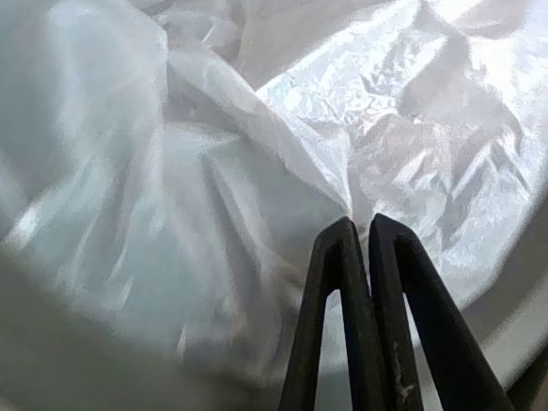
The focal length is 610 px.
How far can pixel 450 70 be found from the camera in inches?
6.60

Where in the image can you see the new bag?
(369, 106)

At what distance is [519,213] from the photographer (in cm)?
17.9

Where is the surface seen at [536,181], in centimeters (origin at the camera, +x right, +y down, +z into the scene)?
(8.0, -0.7, 18.3)

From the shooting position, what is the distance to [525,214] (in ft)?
0.594

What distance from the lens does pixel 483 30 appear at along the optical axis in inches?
6.85

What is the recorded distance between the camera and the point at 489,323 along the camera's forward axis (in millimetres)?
168

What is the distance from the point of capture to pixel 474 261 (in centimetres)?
16.8

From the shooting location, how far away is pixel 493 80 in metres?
0.174

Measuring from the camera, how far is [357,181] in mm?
150
